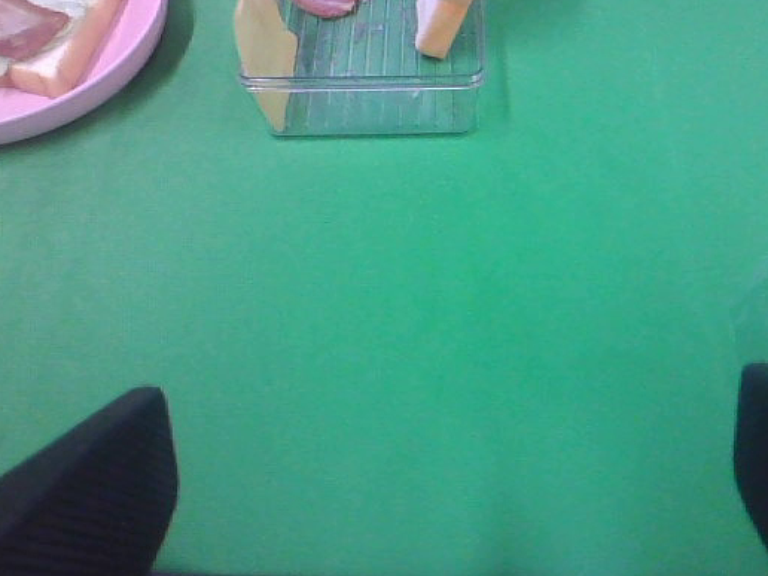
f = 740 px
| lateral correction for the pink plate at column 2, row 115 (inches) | left: 9.9 |
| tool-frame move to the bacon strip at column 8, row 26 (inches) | left: 9.9; up: 1.1; forward: 14.5 |
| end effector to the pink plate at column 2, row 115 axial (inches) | 13.3 |
